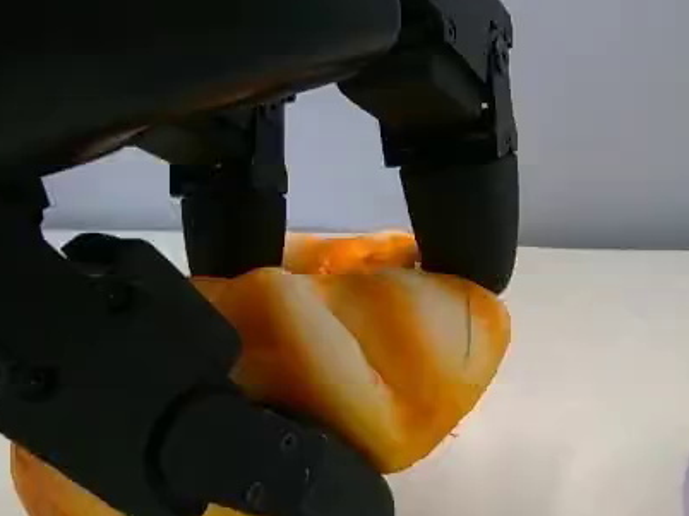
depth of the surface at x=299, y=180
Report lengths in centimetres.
50.8 centimetres.

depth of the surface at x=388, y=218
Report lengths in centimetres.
49.7 centimetres.

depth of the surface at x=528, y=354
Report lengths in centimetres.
29.2 centimetres.

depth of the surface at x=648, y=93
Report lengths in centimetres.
39.9 centimetres.

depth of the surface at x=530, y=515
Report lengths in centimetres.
19.4 centimetres.

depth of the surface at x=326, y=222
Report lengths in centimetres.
51.6 centimetres.

